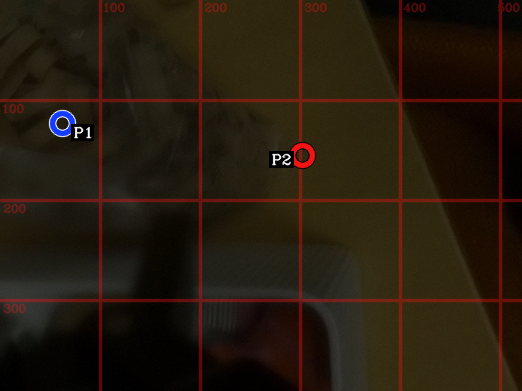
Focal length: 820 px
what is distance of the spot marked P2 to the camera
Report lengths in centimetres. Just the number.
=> 60.6
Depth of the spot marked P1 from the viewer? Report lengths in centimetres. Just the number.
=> 47.8
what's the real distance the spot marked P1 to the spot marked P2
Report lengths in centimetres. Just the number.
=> 19.5
